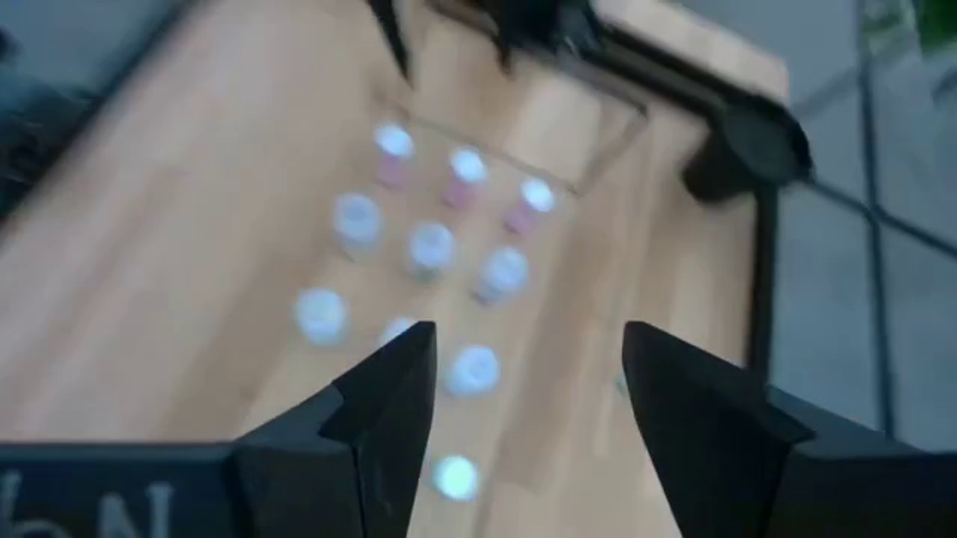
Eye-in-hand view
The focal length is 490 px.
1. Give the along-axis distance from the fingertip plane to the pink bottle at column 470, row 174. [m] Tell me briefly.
Roughly 0.335m.
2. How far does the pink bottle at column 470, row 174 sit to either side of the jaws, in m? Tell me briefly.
Around 0.015m left.
